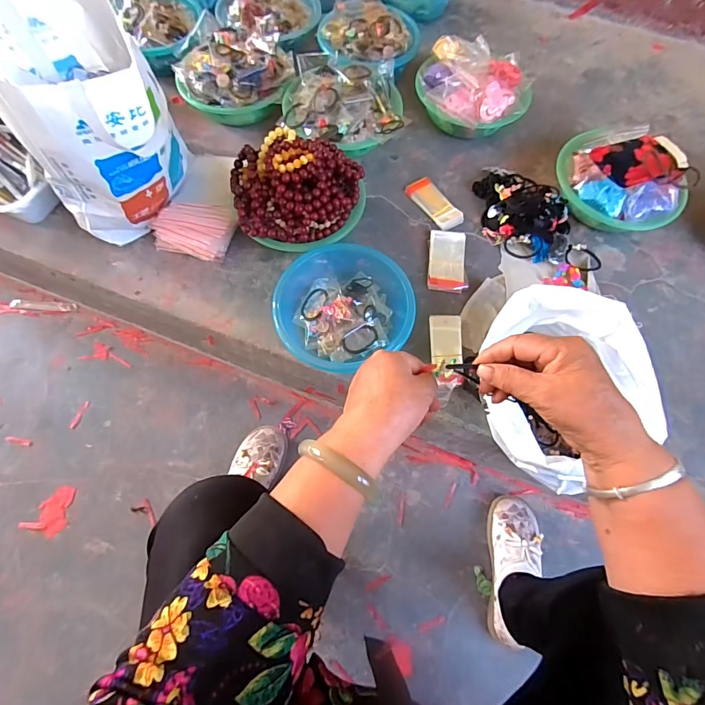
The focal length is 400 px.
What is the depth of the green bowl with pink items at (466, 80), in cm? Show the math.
Edge pixels: (415, 86), (531, 86)
True span ≈ 24.9 cm
Apparent span = 531 − 415 = 116 px
Depth = focal length × true span ÷ apparent span = 400 × 24.9 ÷ 116 = 85.9 cm
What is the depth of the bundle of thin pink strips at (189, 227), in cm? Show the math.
Edge pixels: (151, 221), (233, 235)
True span ≈ 15.1 cm
Apparent span = √((233 − 151)² + (235 − 221)²) = 83 px
Depth = focal length × true span ÷ apparent span = 400 × 15.1 ÷ 83 = 72.8 cm
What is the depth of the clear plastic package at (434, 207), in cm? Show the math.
Edge pixels: (412, 182), (456, 227)
True span ≈ 12.7 cm
Apparent span = √((456 − 412)² + (227 − 182)²) = 63 px
Depth = focal length × true span ÷ apparent span = 400 × 12.7 ÷ 63 = 80.6 cm
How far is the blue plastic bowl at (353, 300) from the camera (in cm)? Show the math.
Edge pixels: (271, 308), (417, 308)
True span ≈ 24.8 cm
Apparent span = 417 − 271 = 146 px
Depth = focal length × true span ÷ apparent span = 400 × 24.8 ÷ 146 = 67.9 cm
